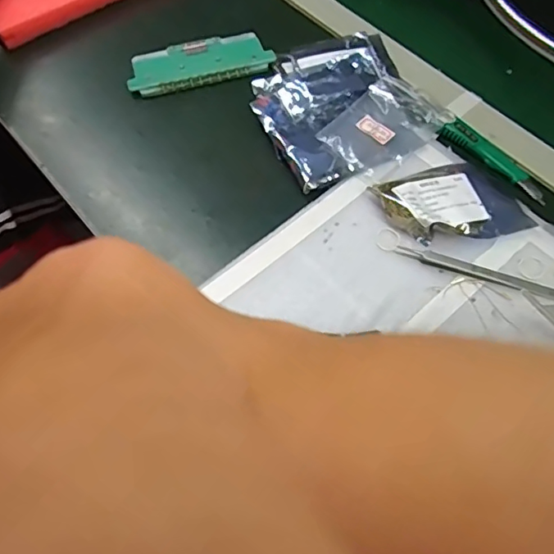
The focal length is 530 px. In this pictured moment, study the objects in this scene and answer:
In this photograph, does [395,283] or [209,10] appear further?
[209,10]

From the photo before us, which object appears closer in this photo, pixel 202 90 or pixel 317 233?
pixel 317 233

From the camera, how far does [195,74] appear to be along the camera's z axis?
1.833 ft

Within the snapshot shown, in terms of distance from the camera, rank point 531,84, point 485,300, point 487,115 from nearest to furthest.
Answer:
point 485,300 < point 487,115 < point 531,84

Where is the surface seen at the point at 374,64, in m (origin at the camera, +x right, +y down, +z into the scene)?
(0.101, -0.220, 0.547)

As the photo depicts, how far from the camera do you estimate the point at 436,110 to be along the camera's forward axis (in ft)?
1.69

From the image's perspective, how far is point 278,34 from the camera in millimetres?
711

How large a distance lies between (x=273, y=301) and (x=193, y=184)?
5.75 inches

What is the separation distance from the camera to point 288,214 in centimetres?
47.3

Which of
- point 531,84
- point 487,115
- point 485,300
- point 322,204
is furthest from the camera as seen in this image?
point 531,84

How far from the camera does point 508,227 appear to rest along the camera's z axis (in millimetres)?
458

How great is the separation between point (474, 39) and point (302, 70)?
49.7 centimetres

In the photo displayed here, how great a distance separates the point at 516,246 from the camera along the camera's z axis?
0.45 m

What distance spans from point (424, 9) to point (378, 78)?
1.664 feet

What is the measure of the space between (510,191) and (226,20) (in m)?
0.42

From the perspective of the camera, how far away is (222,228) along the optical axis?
475mm

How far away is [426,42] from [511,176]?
0.55m

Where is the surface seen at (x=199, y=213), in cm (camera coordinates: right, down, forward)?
(-7.1, -5.8, 48.3)

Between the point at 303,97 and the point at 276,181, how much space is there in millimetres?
99

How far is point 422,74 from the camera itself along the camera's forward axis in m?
0.56

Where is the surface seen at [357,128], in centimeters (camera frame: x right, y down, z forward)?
(7.7, -14.1, 50.2)

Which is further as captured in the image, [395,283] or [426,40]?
[426,40]

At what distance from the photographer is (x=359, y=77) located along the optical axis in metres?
0.53
